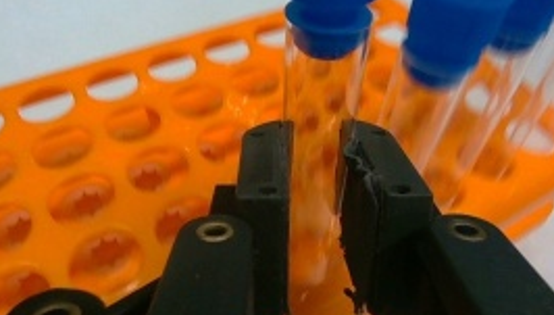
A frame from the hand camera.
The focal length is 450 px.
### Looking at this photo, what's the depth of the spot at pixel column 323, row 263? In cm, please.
Around 9.6 cm

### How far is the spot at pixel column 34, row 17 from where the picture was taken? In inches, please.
Around 10.8 in

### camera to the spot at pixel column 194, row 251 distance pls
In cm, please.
Around 6.7 cm

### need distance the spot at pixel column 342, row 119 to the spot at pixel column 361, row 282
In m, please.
Around 0.030 m

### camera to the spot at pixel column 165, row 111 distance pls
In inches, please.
Around 6.0 in

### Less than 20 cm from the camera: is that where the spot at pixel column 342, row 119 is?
Yes

